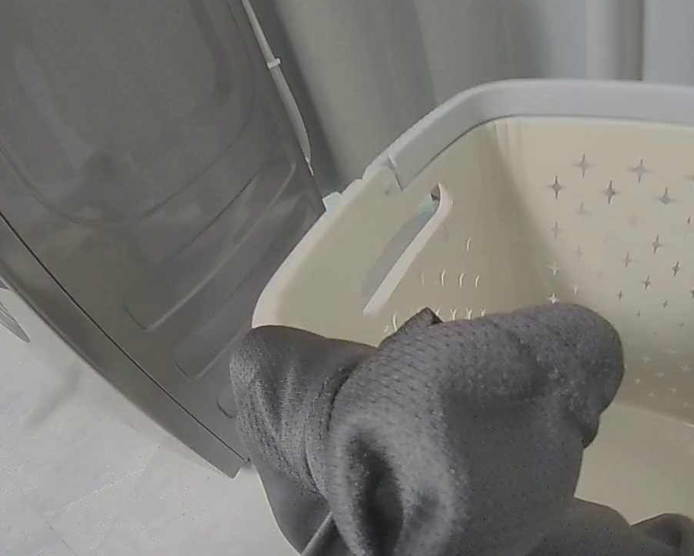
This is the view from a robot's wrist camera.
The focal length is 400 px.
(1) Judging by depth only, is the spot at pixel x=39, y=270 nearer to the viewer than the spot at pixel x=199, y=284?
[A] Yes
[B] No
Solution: A
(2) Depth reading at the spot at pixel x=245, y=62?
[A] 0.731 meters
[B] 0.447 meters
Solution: B
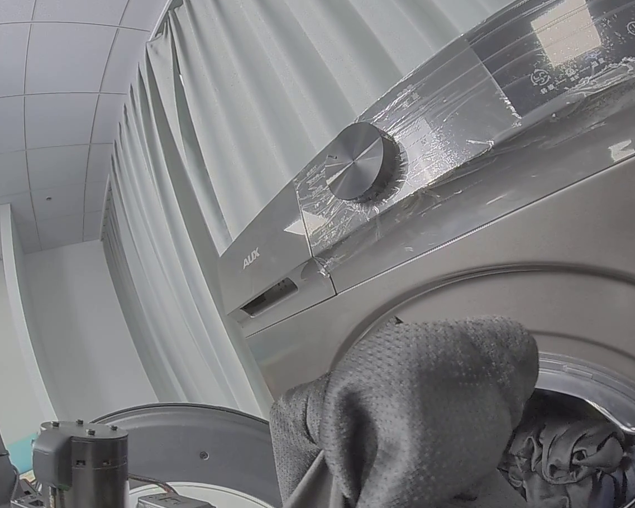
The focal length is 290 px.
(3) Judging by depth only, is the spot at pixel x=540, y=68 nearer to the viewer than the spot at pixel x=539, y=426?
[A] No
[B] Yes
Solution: B
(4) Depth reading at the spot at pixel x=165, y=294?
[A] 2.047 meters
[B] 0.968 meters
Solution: A
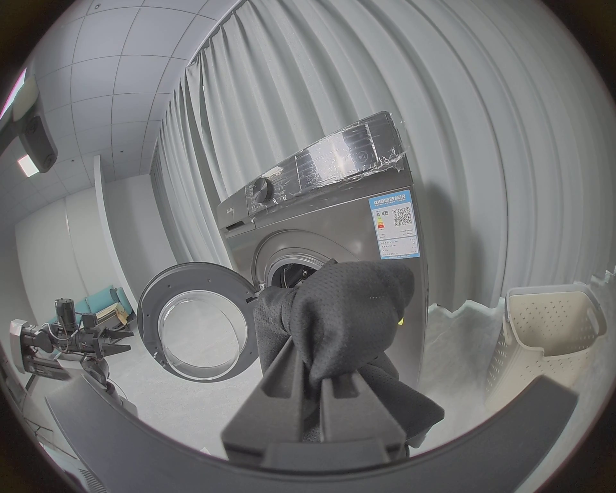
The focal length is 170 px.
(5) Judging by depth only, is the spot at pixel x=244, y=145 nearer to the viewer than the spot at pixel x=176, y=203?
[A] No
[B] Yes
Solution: B
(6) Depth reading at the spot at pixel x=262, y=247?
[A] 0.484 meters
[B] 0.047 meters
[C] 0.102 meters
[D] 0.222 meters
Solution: A
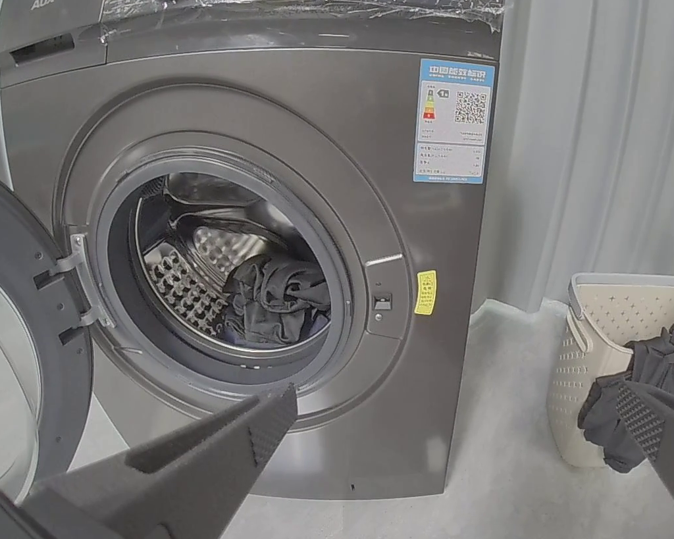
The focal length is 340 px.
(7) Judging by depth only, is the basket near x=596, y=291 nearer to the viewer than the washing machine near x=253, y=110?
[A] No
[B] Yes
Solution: A
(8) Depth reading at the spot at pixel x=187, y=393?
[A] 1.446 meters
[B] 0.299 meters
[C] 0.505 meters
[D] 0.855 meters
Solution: C
